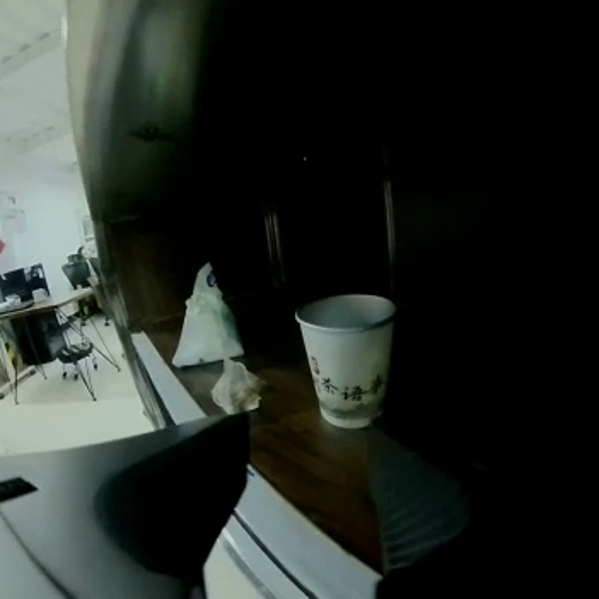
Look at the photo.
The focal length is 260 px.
Give your best guess for how wide the paper cup is. (Unit: cm) No need to be exact. Say it as you would aloud.
Answer:
Five centimetres
Give the true size of the paper cup along its longest axis. (Unit: cm) No need to be exact. Say it as you would aloud.
Answer:
Ten centimetres
Which is the more faraway one, the paper cup or the white bag located at column 209, row 338?
Answer:
The white bag
